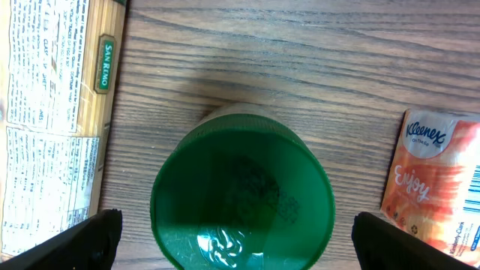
right of the claw: the long orange package?
Yes.
What's the approach-axis offset to the long orange package from the fingertips?
Around 0.029 meters.
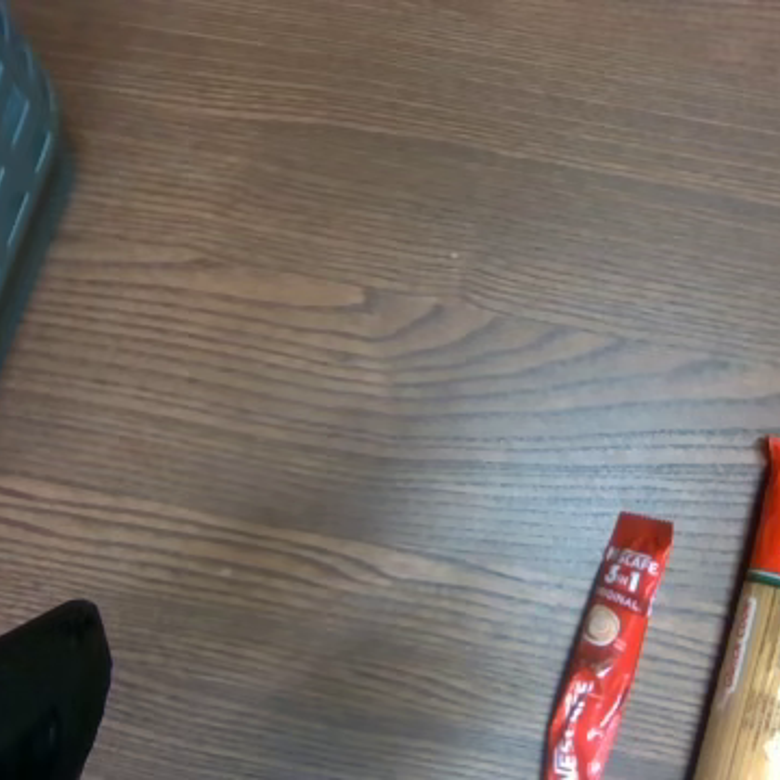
right of the claw: the long orange package at [583, 726]?
Yes.
What's the approach-axis offset to the long orange package at [583, 726] from the fingertips?
Around 0.139 meters.
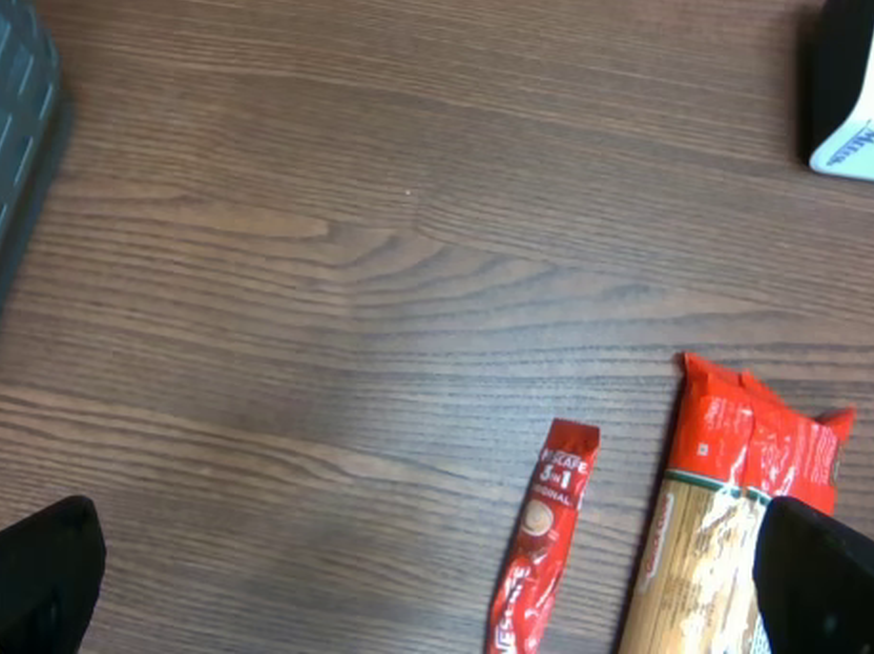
right of the claw: the slim red sachet at [521, 607]?
Yes.
What's the approach-axis offset to the slim red sachet at [521, 607] from the fingertips?
Around 0.139 meters.
